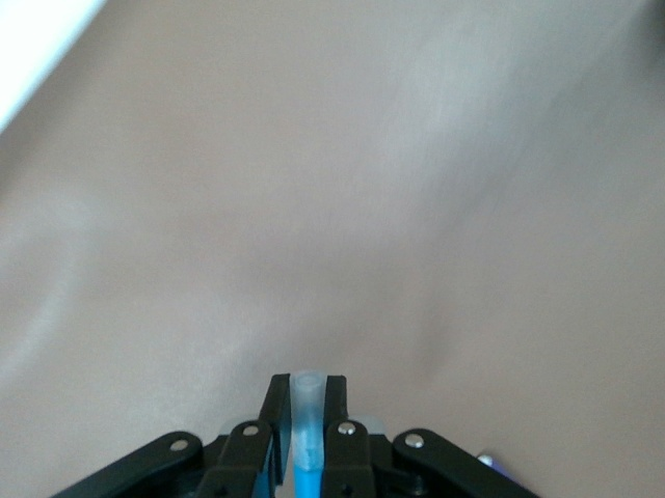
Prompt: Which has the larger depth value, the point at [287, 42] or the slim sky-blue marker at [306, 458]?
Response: The point at [287, 42].

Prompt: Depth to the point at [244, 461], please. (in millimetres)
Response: Approx. 101 millimetres.

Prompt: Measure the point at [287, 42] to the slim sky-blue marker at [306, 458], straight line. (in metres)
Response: Approx. 0.284 metres.

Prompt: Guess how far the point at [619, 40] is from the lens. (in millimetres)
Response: Approx. 284 millimetres.

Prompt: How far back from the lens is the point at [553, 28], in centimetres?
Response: Approx. 28.7 centimetres.

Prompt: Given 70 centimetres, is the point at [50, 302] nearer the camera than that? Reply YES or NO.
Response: YES.

